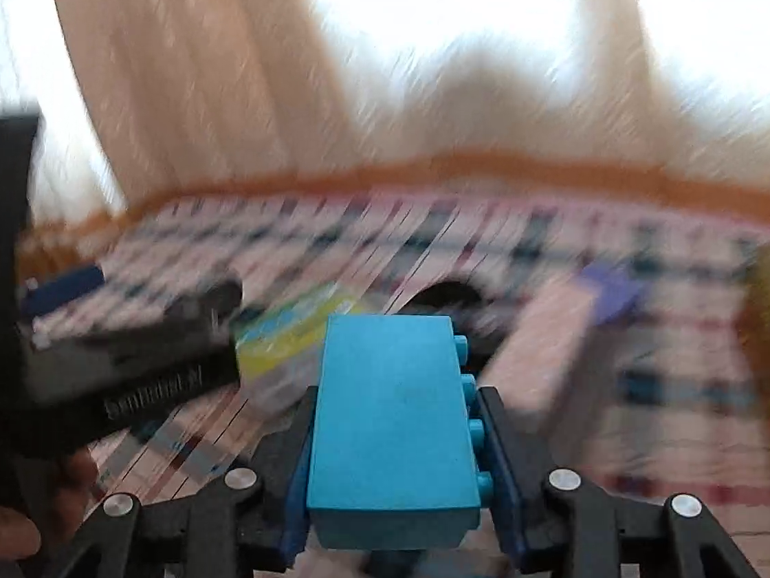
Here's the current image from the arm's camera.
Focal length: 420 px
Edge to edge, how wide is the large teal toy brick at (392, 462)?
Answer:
3.8 cm
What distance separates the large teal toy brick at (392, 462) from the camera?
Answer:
9.0 cm
